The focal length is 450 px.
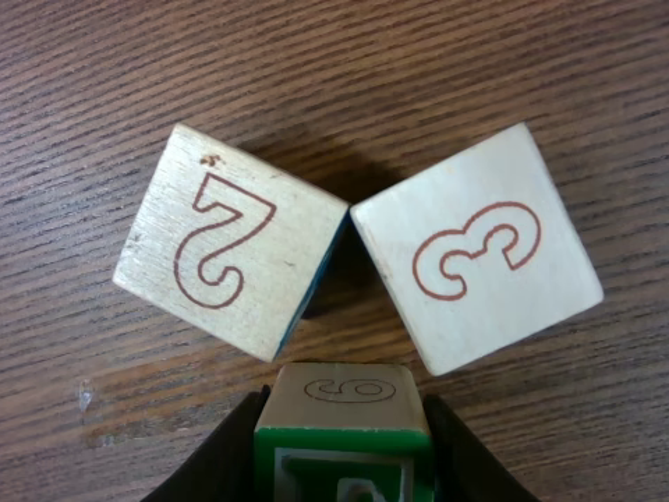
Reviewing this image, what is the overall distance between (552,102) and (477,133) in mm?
16

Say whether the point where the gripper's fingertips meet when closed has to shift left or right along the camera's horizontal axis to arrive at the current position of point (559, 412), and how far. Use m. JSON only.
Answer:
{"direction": "right", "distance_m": 0.048}

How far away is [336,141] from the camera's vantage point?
3.85 inches

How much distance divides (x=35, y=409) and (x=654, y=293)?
5.76 inches

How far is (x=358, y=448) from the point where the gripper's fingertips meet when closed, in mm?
22

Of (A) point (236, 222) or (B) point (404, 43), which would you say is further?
(B) point (404, 43)

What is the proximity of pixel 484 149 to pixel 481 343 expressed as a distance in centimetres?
2.9

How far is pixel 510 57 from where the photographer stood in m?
0.092

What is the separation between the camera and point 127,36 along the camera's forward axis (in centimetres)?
10.0

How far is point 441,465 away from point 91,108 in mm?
103

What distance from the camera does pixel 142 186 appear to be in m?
0.103

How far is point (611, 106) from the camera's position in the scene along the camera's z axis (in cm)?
9.1

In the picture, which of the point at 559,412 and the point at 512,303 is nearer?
the point at 512,303

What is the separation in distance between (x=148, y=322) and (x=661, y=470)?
121 millimetres

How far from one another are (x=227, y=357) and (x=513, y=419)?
2.61 inches

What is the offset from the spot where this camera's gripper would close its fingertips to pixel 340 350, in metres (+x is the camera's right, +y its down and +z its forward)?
(0.000, -0.012, 0.008)

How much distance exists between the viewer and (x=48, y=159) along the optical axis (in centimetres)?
10.5

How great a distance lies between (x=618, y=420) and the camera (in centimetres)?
9.8

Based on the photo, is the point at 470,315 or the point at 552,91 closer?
the point at 470,315

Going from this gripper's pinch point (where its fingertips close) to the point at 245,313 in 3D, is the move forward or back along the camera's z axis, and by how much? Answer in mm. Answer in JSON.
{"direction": "back", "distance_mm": 22}

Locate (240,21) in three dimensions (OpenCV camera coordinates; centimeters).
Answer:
(-2.0, -4.9, 9.7)

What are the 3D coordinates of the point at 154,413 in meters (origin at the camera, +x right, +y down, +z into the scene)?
(-0.043, 0.039, 0.109)

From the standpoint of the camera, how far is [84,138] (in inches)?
4.08

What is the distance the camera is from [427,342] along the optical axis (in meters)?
0.070

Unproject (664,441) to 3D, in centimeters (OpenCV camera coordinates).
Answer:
(7.3, 4.2, 9.7)
